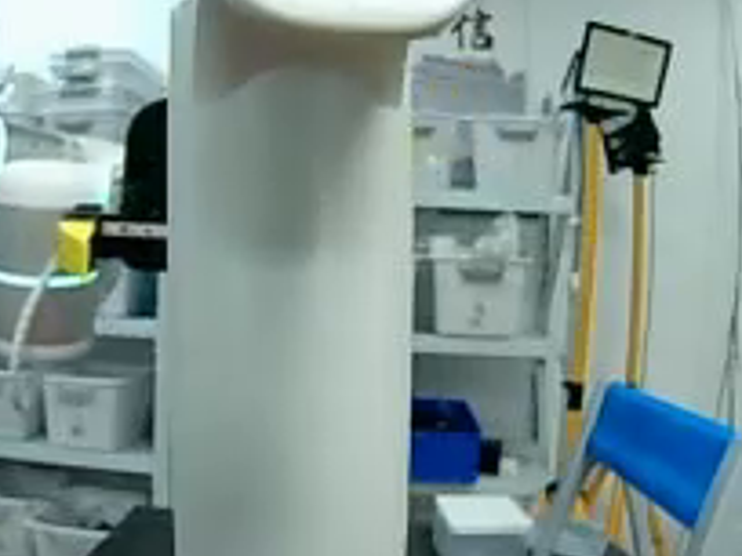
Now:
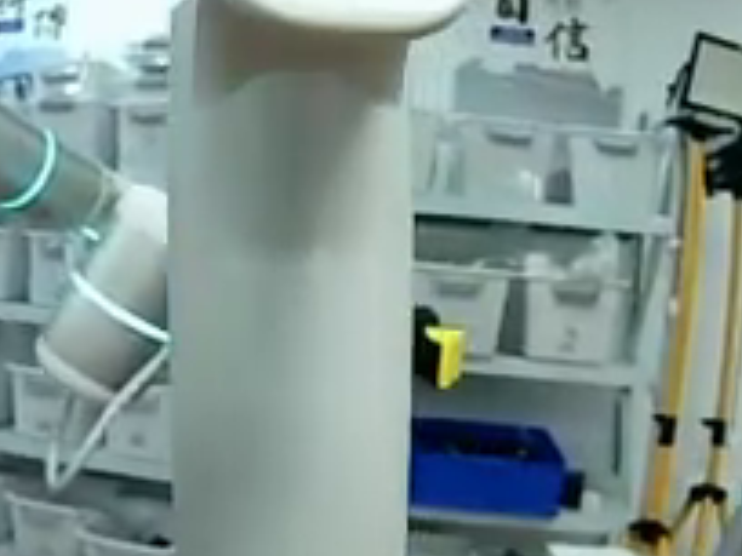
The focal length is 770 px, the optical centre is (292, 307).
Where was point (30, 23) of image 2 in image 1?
out of view
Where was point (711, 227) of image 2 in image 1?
[611, 203]
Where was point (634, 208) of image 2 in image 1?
[536, 189]
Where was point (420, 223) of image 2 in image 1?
hidden
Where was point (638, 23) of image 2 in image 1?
[540, 11]
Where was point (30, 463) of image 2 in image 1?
out of view
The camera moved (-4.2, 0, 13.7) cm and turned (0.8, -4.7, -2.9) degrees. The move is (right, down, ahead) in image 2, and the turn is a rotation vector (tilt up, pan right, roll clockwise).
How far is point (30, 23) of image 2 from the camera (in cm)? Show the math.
Same point in image 1: out of view, so can't triangulate
Depth ≈ 285.2 cm
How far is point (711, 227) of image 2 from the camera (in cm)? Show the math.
Same point in image 1: (611, 203)
Lens distortion: too large to triangulate
Depth ≈ 236.7 cm
